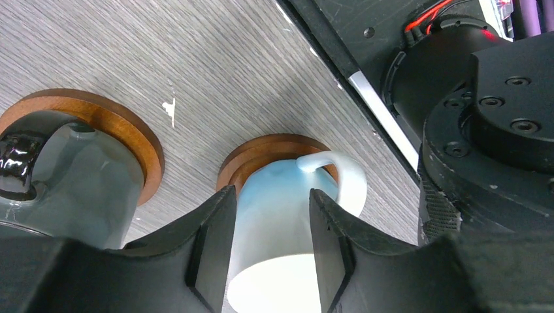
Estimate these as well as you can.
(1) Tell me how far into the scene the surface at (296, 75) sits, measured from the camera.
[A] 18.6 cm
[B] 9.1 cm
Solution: A
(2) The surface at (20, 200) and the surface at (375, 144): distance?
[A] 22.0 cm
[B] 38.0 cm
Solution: A
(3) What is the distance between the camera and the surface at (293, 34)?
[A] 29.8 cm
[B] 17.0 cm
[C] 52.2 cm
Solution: B
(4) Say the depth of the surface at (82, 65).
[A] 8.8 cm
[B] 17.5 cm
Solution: B
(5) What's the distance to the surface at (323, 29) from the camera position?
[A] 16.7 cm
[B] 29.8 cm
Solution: A
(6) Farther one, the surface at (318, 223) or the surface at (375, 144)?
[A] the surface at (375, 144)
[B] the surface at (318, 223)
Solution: A
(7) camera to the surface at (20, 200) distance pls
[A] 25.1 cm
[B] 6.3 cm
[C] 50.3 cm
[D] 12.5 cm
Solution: D
